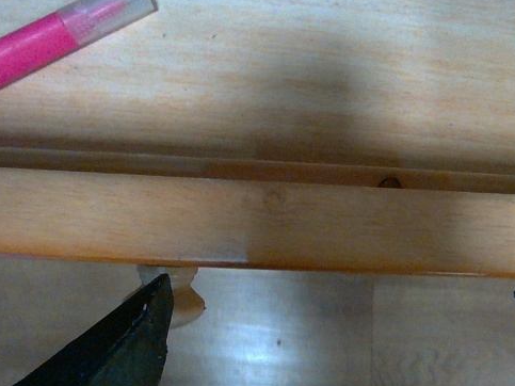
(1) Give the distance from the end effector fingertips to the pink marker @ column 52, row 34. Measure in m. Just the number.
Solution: 0.162
